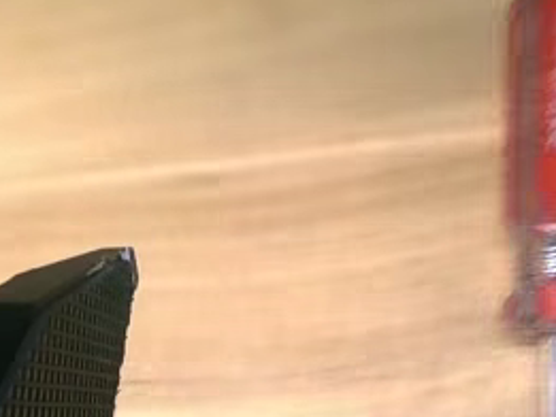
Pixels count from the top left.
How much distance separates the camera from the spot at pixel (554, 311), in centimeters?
17.4 centimeters

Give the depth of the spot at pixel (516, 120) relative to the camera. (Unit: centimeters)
18.9 centimeters

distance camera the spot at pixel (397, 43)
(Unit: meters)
0.227 meters

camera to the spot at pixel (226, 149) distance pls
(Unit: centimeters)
23.1 centimeters

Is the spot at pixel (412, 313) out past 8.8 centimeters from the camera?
yes

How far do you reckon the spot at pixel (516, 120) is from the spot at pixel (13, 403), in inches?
5.7 inches

